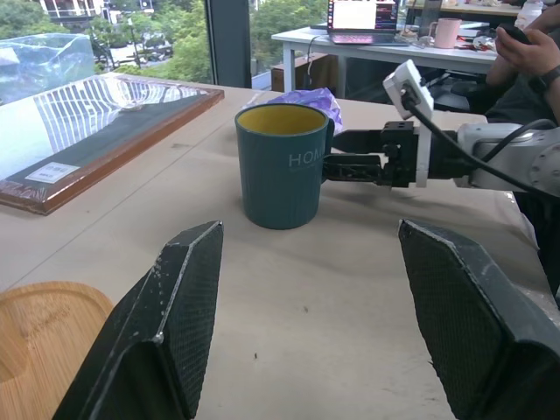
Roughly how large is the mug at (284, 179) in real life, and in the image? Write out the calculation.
True span ~ 11.6 cm
Opposite edges: (284, 103), (284, 228)
Span in pixels = 228 - 103 = 125 px
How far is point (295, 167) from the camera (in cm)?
28.9
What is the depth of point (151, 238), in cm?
30.8
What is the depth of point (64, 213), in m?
0.345
